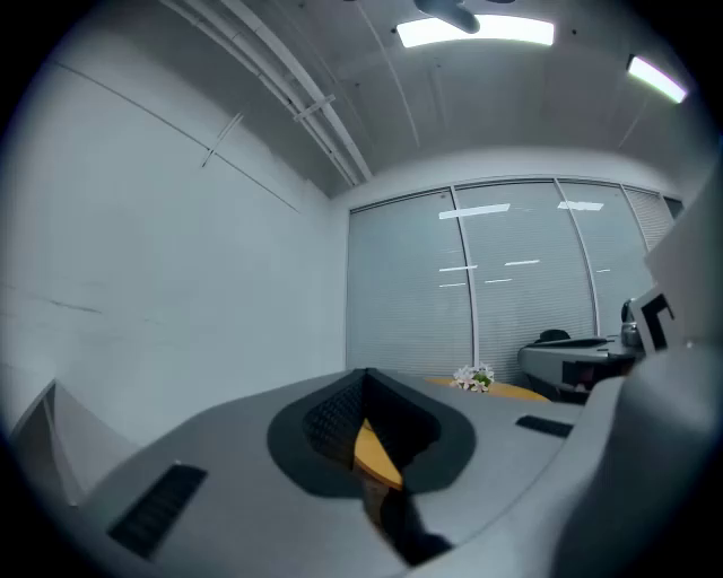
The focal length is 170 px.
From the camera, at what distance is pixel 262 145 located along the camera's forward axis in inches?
38.83

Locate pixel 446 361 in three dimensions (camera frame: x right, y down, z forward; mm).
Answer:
(616, 541, 1122)

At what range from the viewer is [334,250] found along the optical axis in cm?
165.8

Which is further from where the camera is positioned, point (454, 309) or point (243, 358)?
point (454, 309)

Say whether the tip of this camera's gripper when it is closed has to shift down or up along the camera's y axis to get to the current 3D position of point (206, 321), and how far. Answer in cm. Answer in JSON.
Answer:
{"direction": "down", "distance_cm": 11.7}

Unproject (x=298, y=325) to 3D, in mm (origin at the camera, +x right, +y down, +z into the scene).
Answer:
(-511, 298, 1294)

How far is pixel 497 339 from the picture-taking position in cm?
100.8

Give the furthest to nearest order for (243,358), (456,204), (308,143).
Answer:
(308,143) → (456,204) → (243,358)

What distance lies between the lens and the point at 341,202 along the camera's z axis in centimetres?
176.4

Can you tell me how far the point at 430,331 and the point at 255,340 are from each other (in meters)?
1.219

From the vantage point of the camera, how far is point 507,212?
1104 millimetres

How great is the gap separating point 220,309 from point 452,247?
1.640 meters

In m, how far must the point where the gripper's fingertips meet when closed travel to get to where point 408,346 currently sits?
1.263

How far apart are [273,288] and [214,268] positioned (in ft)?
1.387

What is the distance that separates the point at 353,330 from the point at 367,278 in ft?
1.566

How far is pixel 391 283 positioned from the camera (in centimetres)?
141.1

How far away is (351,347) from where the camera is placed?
56.54 inches

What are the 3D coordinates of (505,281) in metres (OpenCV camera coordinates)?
(1.062, -0.050, 1.052)

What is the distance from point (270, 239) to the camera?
110.4cm

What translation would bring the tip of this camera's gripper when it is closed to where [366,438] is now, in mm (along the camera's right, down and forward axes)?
(5, 489, 386)

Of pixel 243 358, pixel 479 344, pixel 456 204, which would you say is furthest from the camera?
pixel 456 204

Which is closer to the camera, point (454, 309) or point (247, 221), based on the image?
point (247, 221)

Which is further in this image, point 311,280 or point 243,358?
point 311,280

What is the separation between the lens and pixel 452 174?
1337 millimetres

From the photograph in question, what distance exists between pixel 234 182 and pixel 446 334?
5.894 feet

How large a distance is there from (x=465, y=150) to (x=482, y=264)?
1269mm

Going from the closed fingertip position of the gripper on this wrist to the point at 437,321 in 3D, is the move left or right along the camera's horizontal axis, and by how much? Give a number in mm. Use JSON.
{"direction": "right", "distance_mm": 556}
